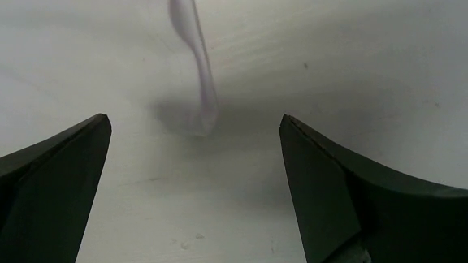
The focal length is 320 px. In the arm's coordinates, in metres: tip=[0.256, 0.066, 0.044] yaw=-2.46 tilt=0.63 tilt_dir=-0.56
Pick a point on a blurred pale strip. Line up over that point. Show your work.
Blurred pale strip: pixel (188, 34)
Where the gripper would land: (212, 97)
Offset right in the picture ≈ -0.014 m
Offset up in the picture ≈ 0.036 m
Picture right, in the arm's axes = (cos(yaw), sin(yaw)) = (cos(-2.46), sin(-2.46)) = (-0.777, -0.630)
Picture up, in the arm's axes = (-sin(yaw), cos(yaw)) = (0.630, -0.777)
Move = offset right · picture right + offset up · picture up = -0.014 · (-0.777, -0.630) + 0.036 · (0.630, -0.777) = (0.034, -0.019) m
New position = tip + move = (0.256, 0.066) + (0.034, -0.019) = (0.290, 0.047) m
Length of the move = √(0.034² + (-0.019)²) = 0.039 m
Lined up already (within 0.02 m)? 0.039 ≥ 0.02, so no
